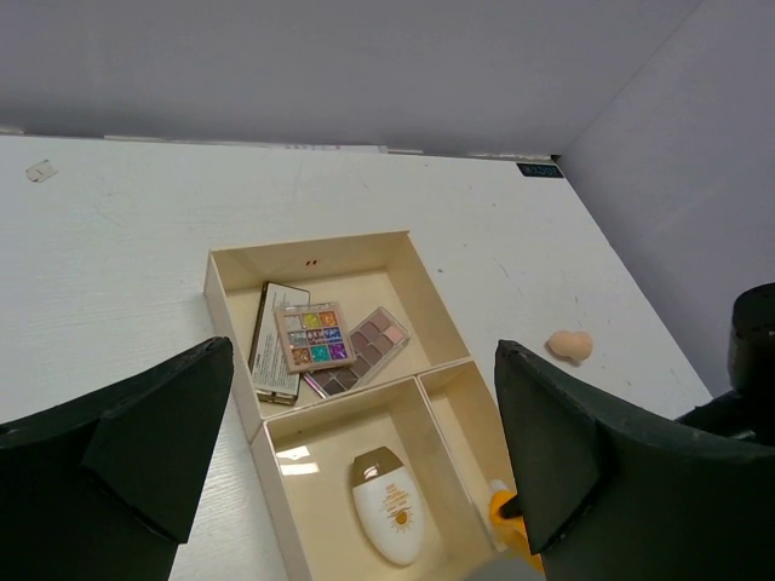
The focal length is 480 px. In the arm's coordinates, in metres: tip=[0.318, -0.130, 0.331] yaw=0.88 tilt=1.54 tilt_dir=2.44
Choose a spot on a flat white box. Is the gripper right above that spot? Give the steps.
Flat white box: pixel (274, 354)
Going straight down, the gripper lands at: (222, 532)
Offset right in the image ≈ 0.016 m
Offset up in the image ≈ 0.158 m
Image right, in the arm's axes = (cos(yaw), sin(yaw)) = (cos(0.88), sin(0.88)) = (0.637, 0.771)
Image up, in the arm's axes = (-sin(yaw), cos(yaw)) = (-0.771, 0.637)
Move = offset right × image right + offset up × image up = 0.016 × (0.637, 0.771) + 0.158 × (-0.771, 0.637) = (-0.112, 0.113) m
Target = tip + move = (0.318, -0.130) + (-0.112, 0.113) = (0.206, -0.017) m
Length of the move = √((-0.112)² + 0.113²) = 0.159 m
Lined up (within 0.02 m)? 0.159 ≥ 0.02, so no
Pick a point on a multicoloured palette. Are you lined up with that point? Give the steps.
Multicoloured palette: pixel (315, 335)
Going straight down, the gripper lands at: (222, 532)
Offset right in the image ≈ 0.053 m
Offset up in the image ≈ 0.184 m
Image right, in the arm's axes = (cos(yaw), sin(yaw)) = (cos(0.88), sin(0.88)) = (0.637, 0.771)
Image up, in the arm's axes = (-sin(yaw), cos(yaw)) = (-0.771, 0.637)
Move = offset right × image right + offset up × image up = 0.053 × (0.637, 0.771) + 0.184 × (-0.771, 0.637) = (-0.108, 0.158) m
Target = tip + move = (0.318, -0.130) + (-0.108, 0.158) = (0.210, 0.028) m
Length of the move = √((-0.108)² + 0.158²) = 0.191 m
Lined up (within 0.02 m)? 0.191 ≥ 0.02, so no
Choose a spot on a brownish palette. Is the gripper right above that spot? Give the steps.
Brownish palette: pixel (373, 343)
Going straight down, the gripper lands at: (222, 532)
Offset right in the image ≈ 0.122 m
Offset up in the image ≈ 0.198 m
Image right, in the arm's axes = (cos(yaw), sin(yaw)) = (cos(0.88), sin(0.88)) = (0.637, 0.771)
Image up, in the arm's axes = (-sin(yaw), cos(yaw)) = (-0.771, 0.637)
Move = offset right × image right + offset up × image up = 0.122 × (0.637, 0.771) + 0.198 × (-0.771, 0.637) = (-0.075, 0.220) m
Target = tip + move = (0.318, -0.130) + (-0.075, 0.220) = (0.243, 0.090) m
Length of the move = √((-0.075)² + 0.220²) = 0.232 m
Lined up (within 0.02 m)? 0.232 ≥ 0.02, so no
